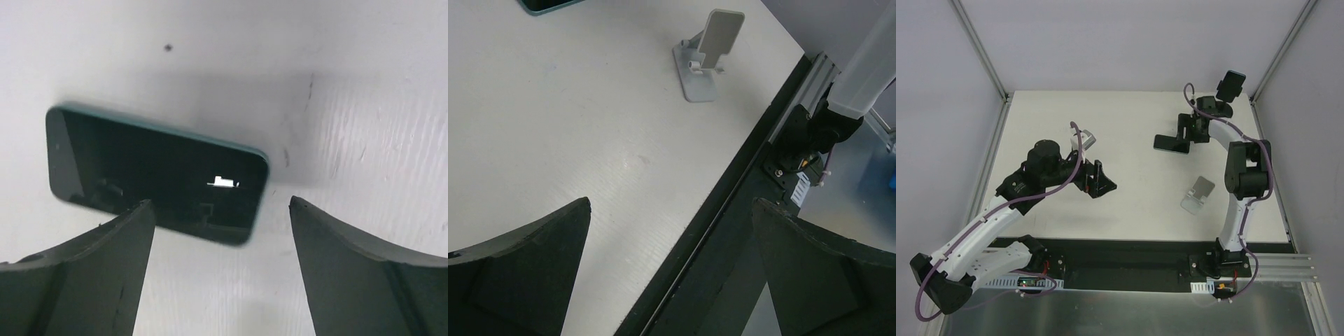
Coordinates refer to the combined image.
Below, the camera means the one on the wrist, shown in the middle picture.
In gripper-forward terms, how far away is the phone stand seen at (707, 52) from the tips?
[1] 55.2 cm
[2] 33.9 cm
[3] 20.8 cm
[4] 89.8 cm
[2] 33.9 cm
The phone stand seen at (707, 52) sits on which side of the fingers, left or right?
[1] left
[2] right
[2] right
